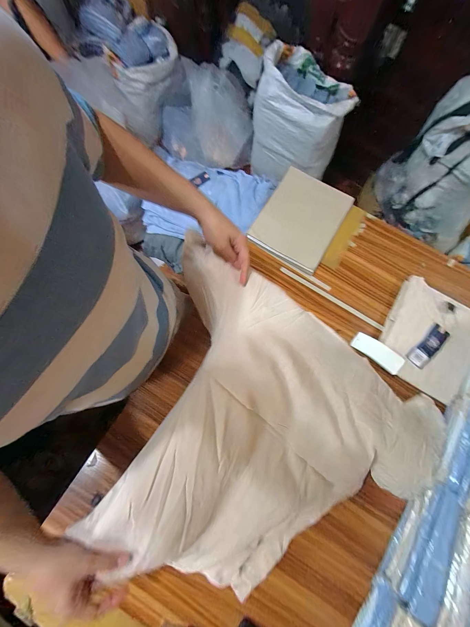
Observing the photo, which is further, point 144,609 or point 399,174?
point 399,174

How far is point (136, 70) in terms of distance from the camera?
1.250 metres

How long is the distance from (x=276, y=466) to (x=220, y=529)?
0.163 metres

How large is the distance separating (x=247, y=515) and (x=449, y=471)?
42.5 centimetres

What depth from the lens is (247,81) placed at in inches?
61.14

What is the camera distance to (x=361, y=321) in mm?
609

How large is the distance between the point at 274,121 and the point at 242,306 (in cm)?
110.7

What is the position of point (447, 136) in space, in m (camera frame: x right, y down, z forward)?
(0.909, -0.754, 0.976)

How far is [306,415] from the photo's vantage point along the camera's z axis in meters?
0.488

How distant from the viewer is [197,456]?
44.4 cm

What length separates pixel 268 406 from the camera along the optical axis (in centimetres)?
47.9

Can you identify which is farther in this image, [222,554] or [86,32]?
[86,32]

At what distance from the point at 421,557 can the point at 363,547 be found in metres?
0.108

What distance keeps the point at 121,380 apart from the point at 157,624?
52.5 cm

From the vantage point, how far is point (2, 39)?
0.508ft

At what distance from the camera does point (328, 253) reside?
24.93 inches

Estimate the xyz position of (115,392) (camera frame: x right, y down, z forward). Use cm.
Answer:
(-20.3, 13.3, 38.8)

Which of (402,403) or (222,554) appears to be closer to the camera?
(222,554)

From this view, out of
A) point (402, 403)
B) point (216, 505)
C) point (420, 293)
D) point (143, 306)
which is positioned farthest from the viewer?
point (420, 293)

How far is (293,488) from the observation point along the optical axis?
0.492 meters

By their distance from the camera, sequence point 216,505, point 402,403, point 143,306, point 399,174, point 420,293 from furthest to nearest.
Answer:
point 399,174
point 420,293
point 402,403
point 216,505
point 143,306

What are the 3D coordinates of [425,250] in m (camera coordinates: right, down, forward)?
(0.536, -0.177, 0.645)

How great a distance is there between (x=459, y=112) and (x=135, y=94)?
1634mm
